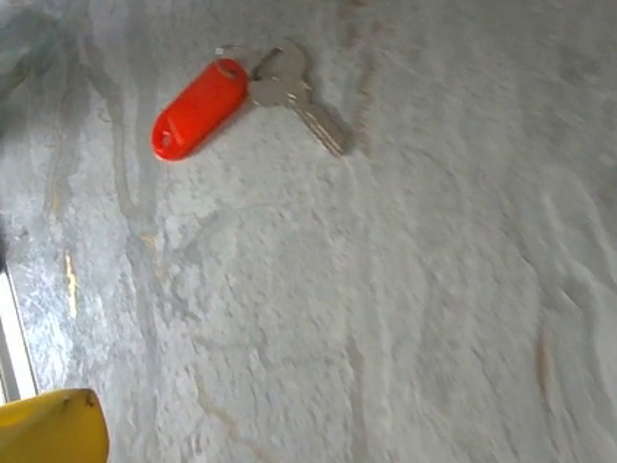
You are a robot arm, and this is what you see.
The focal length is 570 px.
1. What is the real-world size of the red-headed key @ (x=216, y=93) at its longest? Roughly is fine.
49 millimetres
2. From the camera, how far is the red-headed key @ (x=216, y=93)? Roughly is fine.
212 millimetres
